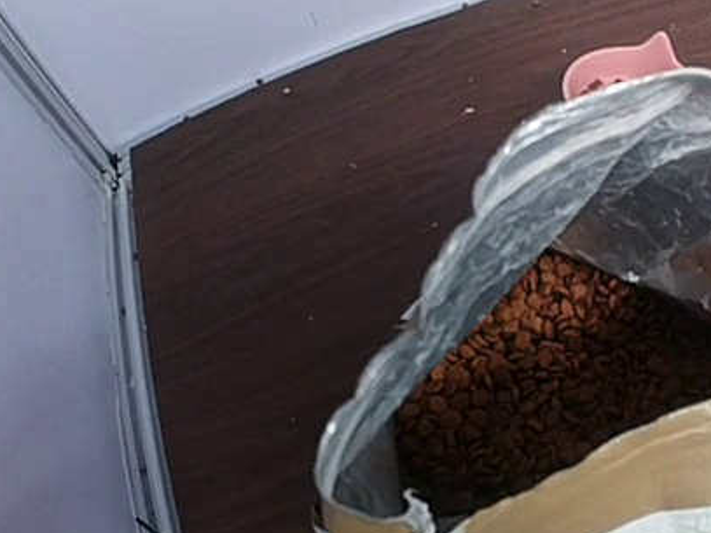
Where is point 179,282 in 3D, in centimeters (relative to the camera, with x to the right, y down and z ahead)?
(-16.6, 1.3, 53.8)

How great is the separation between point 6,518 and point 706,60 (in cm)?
75.0

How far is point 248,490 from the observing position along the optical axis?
0.411 m

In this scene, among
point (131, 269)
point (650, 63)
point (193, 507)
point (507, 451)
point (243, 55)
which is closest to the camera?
point (507, 451)

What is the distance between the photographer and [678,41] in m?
0.556

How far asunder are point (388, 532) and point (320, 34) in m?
0.674

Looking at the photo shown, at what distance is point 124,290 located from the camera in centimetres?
56.3

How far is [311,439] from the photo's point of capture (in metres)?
0.421

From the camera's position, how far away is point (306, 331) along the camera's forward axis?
47.2 cm

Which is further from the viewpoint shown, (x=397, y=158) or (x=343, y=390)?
(x=397, y=158)

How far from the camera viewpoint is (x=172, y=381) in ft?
1.574

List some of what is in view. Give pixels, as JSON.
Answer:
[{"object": "kibble", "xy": [563, 366]}]

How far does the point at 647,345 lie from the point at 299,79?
478mm

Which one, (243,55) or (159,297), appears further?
(243,55)

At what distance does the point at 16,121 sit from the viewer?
0.536 m

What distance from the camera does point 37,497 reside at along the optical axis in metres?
0.353

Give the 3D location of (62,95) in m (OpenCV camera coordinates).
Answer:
(-0.345, -0.206, 0.619)

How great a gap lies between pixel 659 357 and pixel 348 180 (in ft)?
1.044
